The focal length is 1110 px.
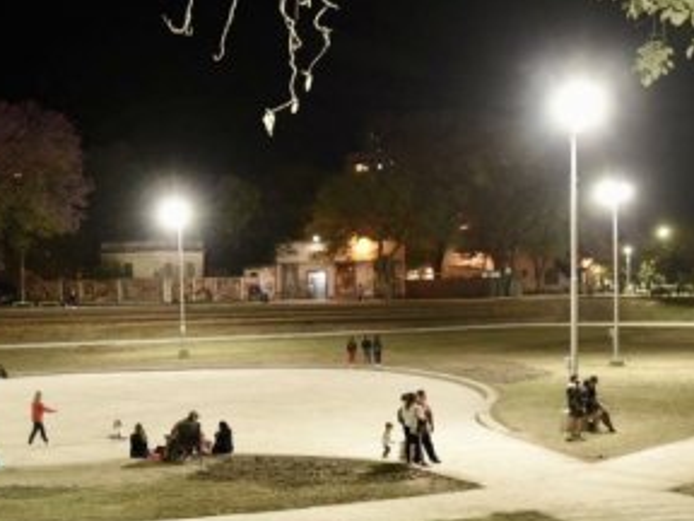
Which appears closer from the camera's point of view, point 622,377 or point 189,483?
point 189,483

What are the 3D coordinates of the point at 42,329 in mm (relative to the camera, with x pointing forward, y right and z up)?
(59479, -16586, -3724)

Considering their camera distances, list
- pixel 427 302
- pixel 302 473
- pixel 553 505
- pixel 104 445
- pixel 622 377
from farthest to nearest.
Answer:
1. pixel 427 302
2. pixel 622 377
3. pixel 104 445
4. pixel 302 473
5. pixel 553 505

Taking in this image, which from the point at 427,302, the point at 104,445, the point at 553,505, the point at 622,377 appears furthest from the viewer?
the point at 427,302

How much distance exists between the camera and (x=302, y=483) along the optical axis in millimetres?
18836

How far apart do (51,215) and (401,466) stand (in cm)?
5114

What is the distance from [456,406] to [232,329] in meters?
33.7

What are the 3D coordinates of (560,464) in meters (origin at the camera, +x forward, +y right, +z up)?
(20.14, 3.82, -3.67)

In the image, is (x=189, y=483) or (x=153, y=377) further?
(x=153, y=377)

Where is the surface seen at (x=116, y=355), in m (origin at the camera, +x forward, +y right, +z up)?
(49.76, -10.44, -4.31)

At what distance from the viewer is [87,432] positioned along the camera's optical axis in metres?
27.1

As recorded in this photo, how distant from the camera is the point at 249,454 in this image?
2233cm

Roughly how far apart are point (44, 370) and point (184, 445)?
23.8 metres

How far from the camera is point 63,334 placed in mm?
59919

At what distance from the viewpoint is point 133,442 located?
22127mm

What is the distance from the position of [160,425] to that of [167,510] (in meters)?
12.0

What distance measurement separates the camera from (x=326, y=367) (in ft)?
139

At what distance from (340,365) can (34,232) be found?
33.6 metres

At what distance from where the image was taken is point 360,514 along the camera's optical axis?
15886 millimetres

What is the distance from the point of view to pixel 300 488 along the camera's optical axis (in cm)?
1836

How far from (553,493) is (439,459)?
3.75 metres

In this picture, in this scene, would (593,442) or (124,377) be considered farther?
(124,377)

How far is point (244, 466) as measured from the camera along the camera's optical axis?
20753mm
